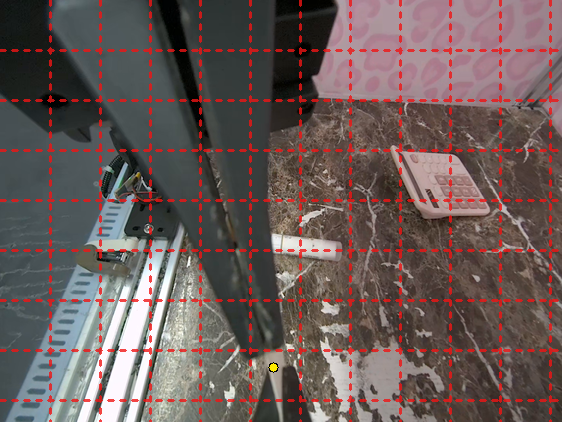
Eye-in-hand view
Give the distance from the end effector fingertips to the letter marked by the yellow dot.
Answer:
1.2 centimetres
